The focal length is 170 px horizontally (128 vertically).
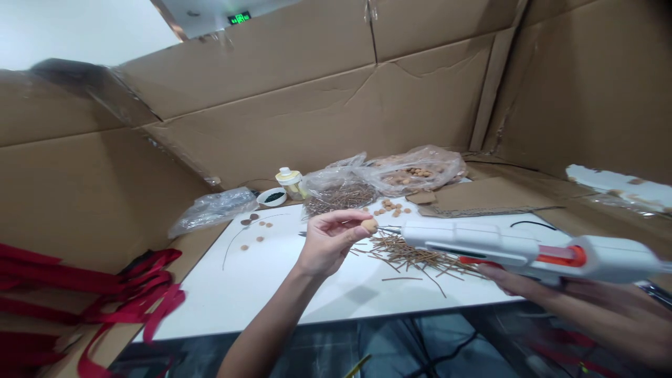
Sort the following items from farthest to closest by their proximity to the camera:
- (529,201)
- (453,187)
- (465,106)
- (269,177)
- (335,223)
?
(269,177)
(465,106)
(453,187)
(529,201)
(335,223)

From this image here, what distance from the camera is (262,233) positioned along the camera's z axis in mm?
532

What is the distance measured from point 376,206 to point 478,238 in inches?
16.45

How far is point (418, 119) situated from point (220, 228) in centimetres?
88.4

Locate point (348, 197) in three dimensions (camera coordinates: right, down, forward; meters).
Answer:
(0.022, 0.045, 0.524)

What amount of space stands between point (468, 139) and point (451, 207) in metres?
0.449

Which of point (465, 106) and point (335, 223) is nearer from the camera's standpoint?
point (335, 223)

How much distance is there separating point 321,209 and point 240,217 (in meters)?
0.348

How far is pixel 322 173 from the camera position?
513 millimetres

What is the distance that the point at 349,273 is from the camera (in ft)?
1.147

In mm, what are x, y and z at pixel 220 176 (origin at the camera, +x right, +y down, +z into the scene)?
(-532, -62, 742)

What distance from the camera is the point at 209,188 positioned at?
0.774 meters

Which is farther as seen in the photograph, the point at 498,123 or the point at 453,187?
the point at 498,123

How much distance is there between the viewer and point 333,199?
20.99 inches

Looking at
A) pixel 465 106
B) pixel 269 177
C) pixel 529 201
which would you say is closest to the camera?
pixel 529 201

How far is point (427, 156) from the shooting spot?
0.475 meters

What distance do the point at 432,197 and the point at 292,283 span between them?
435 mm

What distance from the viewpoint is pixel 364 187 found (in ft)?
1.861

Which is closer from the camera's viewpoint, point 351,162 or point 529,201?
point 529,201

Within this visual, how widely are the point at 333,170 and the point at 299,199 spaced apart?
0.245 meters

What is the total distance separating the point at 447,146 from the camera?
0.696m

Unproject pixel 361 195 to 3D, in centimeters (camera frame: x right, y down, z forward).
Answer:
(6.0, 3.6, 52.5)

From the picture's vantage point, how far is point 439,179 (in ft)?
1.585
